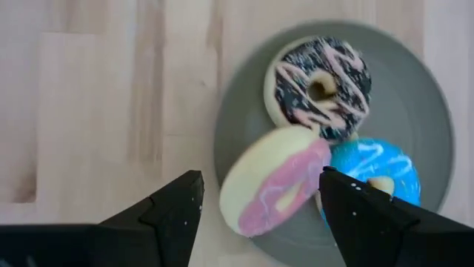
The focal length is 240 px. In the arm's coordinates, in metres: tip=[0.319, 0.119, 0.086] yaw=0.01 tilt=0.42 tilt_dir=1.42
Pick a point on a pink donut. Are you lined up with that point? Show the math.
Pink donut: pixel (274, 188)
Where the gripper would land: (253, 169)
Offset right in the image ≈ 0.013 m
Offset up in the image ≈ -0.011 m
Image right, in the arm's axes = (cos(yaw), sin(yaw)) = (cos(0.01), sin(0.01)) = (1.000, 0.010)
Image up, in the arm's axes = (-sin(yaw), cos(yaw)) = (-0.010, 1.000)
Move = offset right × image right + offset up × image up = 0.013 × (1.000, 0.010) + (-0.011) × (-0.010, 1.000) = (0.013, -0.011) m
Target = tip + move = (0.319, 0.119) + (0.013, -0.011) = (0.332, 0.108) m
Distance to move = √(0.013² + (-0.011)²) = 0.017 m
Lined up (within 0.02 m)? 0.017 < 0.02, so yes
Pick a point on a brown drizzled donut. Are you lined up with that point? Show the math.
Brown drizzled donut: pixel (318, 84)
Where the gripper would land: (253, 169)
Offset right in the image ≈ 0.052 m
Offset up in the image ≈ 0.058 m
Image right, in the arm's axes = (cos(yaw), sin(yaw)) = (cos(0.01), sin(0.01)) = (1.000, 0.010)
Image up, in the arm's axes = (-sin(yaw), cos(yaw)) = (-0.010, 1.000)
Move = offset right × image right + offset up × image up = 0.052 × (1.000, 0.010) + 0.058 × (-0.010, 1.000) = (0.051, 0.059) m
Target = tip + move = (0.319, 0.119) + (0.051, 0.059) = (0.370, 0.178) m
Distance to move = √(0.051² + 0.059²) = 0.078 m
Lined up (within 0.02 m)? 0.078 ≥ 0.02, so no
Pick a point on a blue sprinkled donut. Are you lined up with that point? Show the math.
Blue sprinkled donut: pixel (374, 178)
Where the gripper would land: (253, 169)
Offset right in the image ≈ 0.089 m
Offset up in the image ≈ -0.009 m
Image right, in the arm's axes = (cos(yaw), sin(yaw)) = (cos(0.01), sin(0.01)) = (1.000, 0.010)
Image up, in the arm's axes = (-sin(yaw), cos(yaw)) = (-0.010, 1.000)
Move = offset right × image right + offset up × image up = 0.089 × (1.000, 0.010) + (-0.009) × (-0.010, 1.000) = (0.089, -0.008) m
Target = tip + move = (0.319, 0.119) + (0.089, -0.008) = (0.408, 0.111) m
Distance to move = √(0.089² + (-0.008)²) = 0.089 m
Lined up (within 0.02 m)? 0.089 ≥ 0.02, so no
